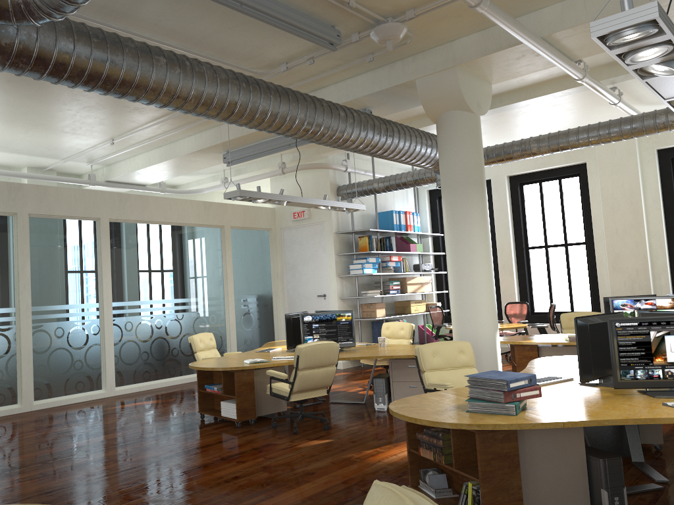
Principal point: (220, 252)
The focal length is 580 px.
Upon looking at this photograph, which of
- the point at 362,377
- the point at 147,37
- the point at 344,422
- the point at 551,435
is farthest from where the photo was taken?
the point at 362,377

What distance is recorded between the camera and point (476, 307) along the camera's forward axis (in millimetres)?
6919

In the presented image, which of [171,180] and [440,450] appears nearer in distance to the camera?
[440,450]

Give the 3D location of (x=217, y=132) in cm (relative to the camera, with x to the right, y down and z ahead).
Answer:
(-5, -202, 979)

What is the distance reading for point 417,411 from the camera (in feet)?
13.1

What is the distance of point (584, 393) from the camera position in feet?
14.2

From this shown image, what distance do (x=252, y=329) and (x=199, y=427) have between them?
5.37 metres

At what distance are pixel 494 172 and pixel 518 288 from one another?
2654mm

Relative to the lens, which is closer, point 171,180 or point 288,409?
point 288,409

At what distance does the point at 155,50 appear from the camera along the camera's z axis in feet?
16.3

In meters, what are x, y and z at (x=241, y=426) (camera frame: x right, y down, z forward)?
(0.25, 2.12, 7.10)

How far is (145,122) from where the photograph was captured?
940cm

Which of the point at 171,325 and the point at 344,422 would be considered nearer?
the point at 344,422

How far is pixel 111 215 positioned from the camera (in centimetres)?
1016

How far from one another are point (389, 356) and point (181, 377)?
474 centimetres

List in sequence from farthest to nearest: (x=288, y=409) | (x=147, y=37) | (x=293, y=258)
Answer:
(x=293, y=258), (x=288, y=409), (x=147, y=37)

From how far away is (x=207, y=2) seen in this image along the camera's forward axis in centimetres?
565

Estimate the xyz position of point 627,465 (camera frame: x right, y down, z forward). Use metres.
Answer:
(3.43, 1.79, 4.92)

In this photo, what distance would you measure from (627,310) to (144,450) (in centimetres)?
678

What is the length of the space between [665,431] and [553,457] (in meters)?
3.14

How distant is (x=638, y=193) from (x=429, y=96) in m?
6.68

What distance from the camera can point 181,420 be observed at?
762cm

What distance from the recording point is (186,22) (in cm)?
604
